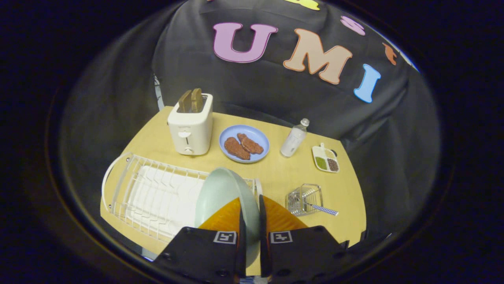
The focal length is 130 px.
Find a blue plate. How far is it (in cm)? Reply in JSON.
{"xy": [256, 135], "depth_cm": 57.3}
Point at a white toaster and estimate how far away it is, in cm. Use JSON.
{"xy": [189, 124], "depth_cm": 32.7}
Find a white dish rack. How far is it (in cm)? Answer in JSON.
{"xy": [158, 187], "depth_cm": 29.7}
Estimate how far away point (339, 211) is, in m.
0.39
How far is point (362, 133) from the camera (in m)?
0.70
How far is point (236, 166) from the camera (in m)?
0.45
